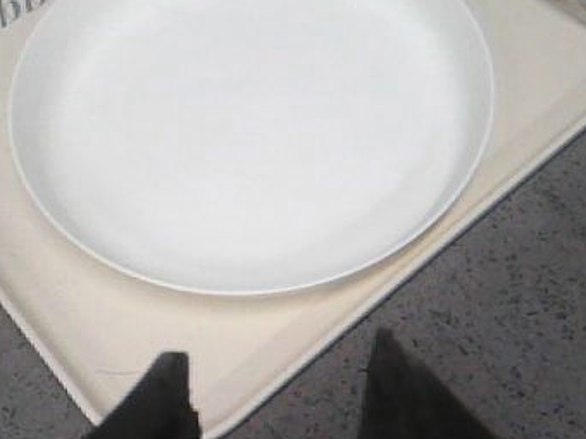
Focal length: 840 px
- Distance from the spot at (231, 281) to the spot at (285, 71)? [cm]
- approximately 9.9 cm
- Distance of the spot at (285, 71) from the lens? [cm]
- approximately 34.8 cm
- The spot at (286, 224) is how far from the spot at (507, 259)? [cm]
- approximately 8.0 cm
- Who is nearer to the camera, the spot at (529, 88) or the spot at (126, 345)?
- the spot at (126, 345)
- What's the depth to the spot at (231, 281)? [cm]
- approximately 29.8 cm
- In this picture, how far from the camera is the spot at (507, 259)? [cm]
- approximately 30.2 cm
